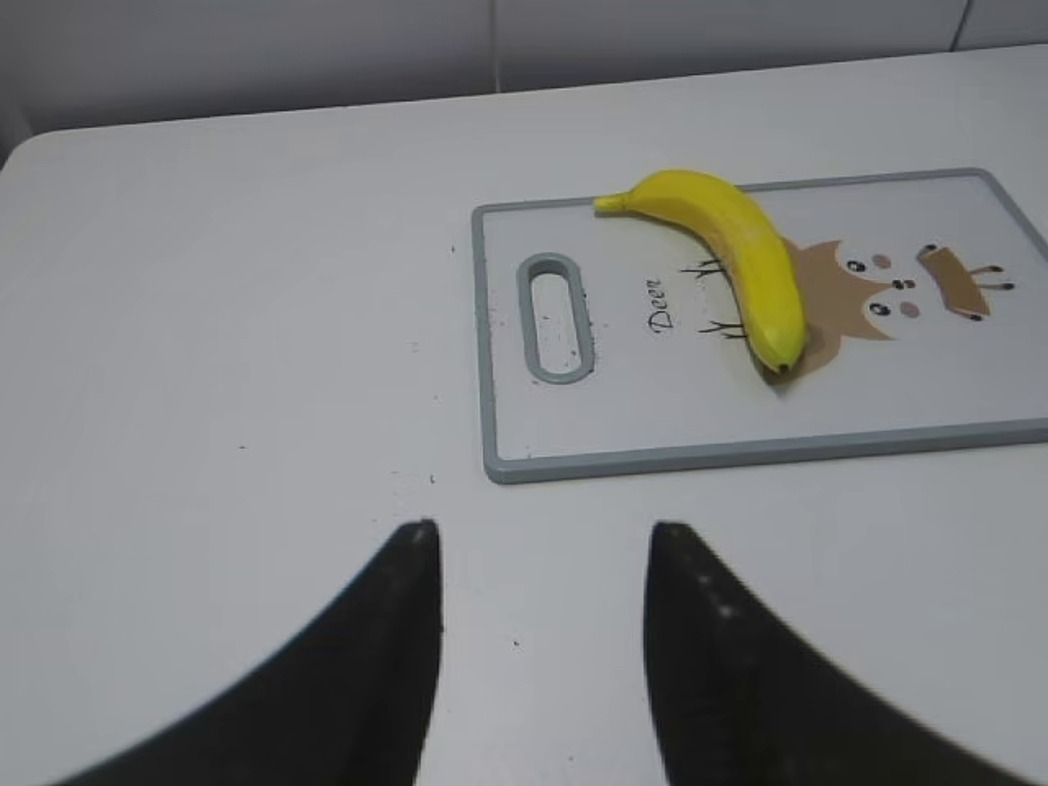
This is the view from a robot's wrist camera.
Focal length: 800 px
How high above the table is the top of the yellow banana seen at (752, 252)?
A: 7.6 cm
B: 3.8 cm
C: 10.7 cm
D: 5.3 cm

B

